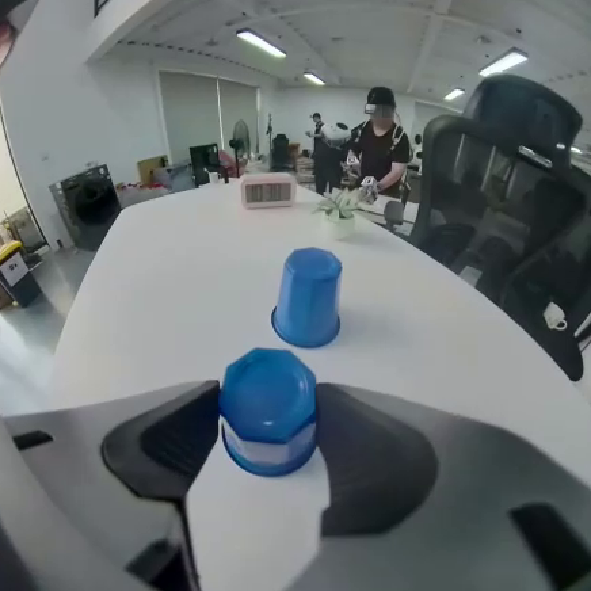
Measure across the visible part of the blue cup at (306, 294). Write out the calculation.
Real size ≈ 9.2 cm
Endpoints: (305, 347), (308, 248)
Size in the image = √((308 - 305)² + (347 - 248)²) = 99 px
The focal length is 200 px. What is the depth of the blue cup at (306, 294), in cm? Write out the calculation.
Depth = focal length × real size / size in the image = 200 × 9.2 / 99 = 18.6 cm
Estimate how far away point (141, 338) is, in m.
0.199
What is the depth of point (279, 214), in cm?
44.6
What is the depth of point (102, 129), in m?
2.064
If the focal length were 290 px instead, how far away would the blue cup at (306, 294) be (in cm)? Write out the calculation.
Depth = focal length × real size / size in the image = 290 × 9.2 / 99 = 26.9 cm
